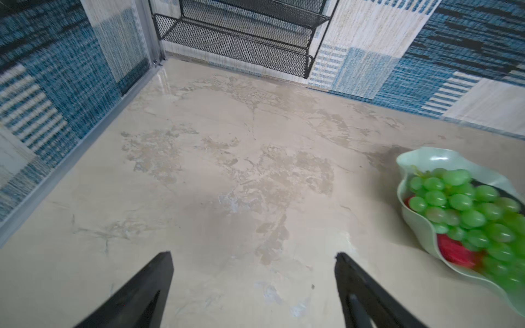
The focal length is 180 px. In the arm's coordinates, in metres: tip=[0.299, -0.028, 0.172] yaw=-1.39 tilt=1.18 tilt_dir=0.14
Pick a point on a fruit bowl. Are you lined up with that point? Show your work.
Fruit bowl: pixel (429, 158)
Spot straight below the gripper: (236, 300)
Gap right in the image ≈ 0.339 m
Gap up in the image ≈ 0.193 m
Image right, in the arm's axes = (cos(yaw), sin(yaw)) = (cos(-1.39), sin(-1.39)) = (0.180, -0.984)
Image up, in the arm's axes = (-sin(yaw), cos(yaw)) = (0.984, 0.180)
Move = gap right × image right + gap up × image up = 0.339 × (0.180, -0.984) + 0.193 × (0.984, 0.180) = (0.251, -0.299) m
New position = tip + move = (0.299, -0.028) + (0.251, -0.299) = (0.550, -0.327) m
Distance to move = √(0.251² + (-0.299)²) = 0.390 m
Lined up (within 0.02 m)? 0.390 ≥ 0.02, so no
